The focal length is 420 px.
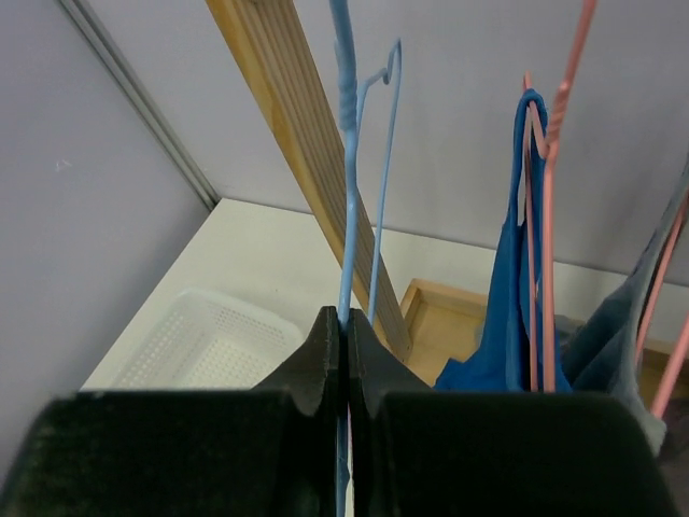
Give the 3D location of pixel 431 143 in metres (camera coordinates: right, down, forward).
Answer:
(0.116, -0.168, 0.594)

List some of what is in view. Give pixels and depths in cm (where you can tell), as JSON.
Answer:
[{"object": "flatly lit wall", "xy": [108, 108], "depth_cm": 73.5}, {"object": "blue hanger", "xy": [347, 215]}]

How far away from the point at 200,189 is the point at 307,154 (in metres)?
0.750

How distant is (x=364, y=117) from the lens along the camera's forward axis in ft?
1.978

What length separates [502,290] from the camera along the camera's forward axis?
395 mm

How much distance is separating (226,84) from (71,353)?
0.573 m

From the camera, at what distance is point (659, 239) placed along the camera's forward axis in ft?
0.915

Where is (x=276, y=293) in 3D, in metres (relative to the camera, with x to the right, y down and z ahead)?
(-0.135, 0.057, 0.788)

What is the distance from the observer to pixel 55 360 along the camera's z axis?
761 mm

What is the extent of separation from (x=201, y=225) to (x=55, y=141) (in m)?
0.328

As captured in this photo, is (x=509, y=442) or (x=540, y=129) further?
(x=540, y=129)

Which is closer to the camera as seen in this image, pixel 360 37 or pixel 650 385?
pixel 360 37

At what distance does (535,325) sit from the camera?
0.253 m

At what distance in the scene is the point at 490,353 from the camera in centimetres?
49.9

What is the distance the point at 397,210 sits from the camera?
759 millimetres

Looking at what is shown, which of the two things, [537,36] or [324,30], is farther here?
[324,30]

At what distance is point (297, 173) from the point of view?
0.946 ft

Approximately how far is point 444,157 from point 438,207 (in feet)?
0.373
